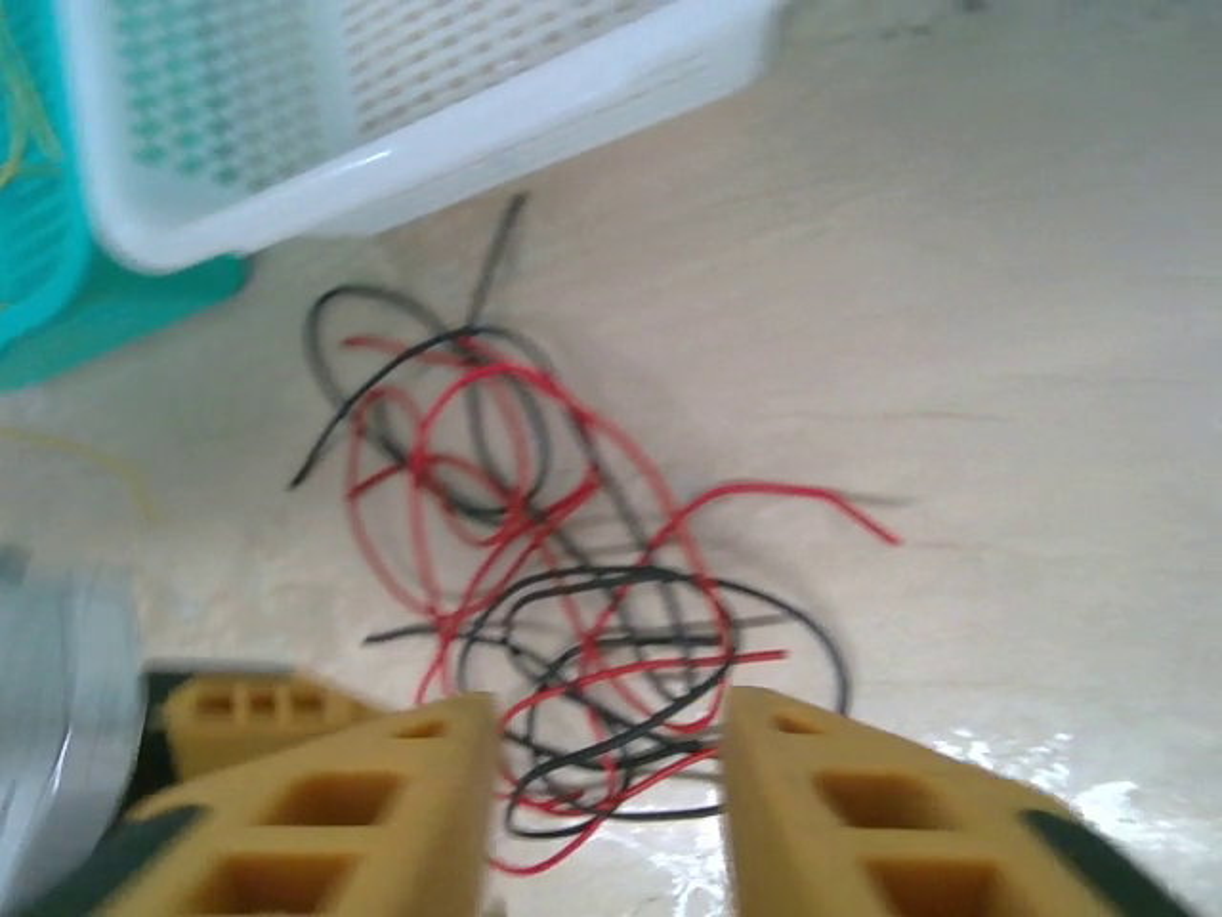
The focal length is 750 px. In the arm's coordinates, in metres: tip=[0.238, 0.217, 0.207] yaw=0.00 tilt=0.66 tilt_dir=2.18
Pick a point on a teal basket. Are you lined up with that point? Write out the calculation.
Teal basket: pixel (73, 304)
Going straight down, the gripper lands at: (832, 577)
Error right in the image: about -0.257 m
Error up in the image: about 0.101 m
Image right, in the arm's axes = (cos(yaw), sin(yaw)) = (cos(0.00), sin(0.00)) = (1.000, 0.000)
Image up, in the arm's axes = (-sin(yaw), cos(yaw)) = (0.000, 1.000)
Move = error right * image right + error up * image up = -0.257 * (1.000, 0.000) + 0.101 * (0.000, 1.000) = (-0.257, 0.101) m
Goal = tip + move = (0.238, 0.217) + (-0.257, 0.101) = (-0.019, 0.318) m
Distance to move = sqrt((-0.257)^2 + 0.101^2) = 0.276 m
Lined up (within 0.02 m)? 0.276 >= 0.02, so no
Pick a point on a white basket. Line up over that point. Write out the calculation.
White basket: pixel (243, 125)
Going straight down, the gripper lands at: (832, 577)
Error right in the image: about -0.222 m
Error up in the image: about 0.183 m
Image right, in the arm's axes = (cos(yaw), sin(yaw)) = (cos(0.00), sin(0.00)) = (1.000, 0.000)
Image up, in the arm's axes = (-sin(yaw), cos(yaw)) = (0.000, 1.000)
Move = error right * image right + error up * image up = -0.222 * (1.000, 0.000) + 0.183 * (0.000, 1.000) = (-0.222, 0.183) m
Goal = tip + move = (0.238, 0.217) + (-0.222, 0.183) = (0.016, 0.400) m
Distance to move = sqrt((-0.222)^2 + 0.183^2) = 0.288 m
Lined up before moving (within 0.02 m)? 0.288 >= 0.02, so no
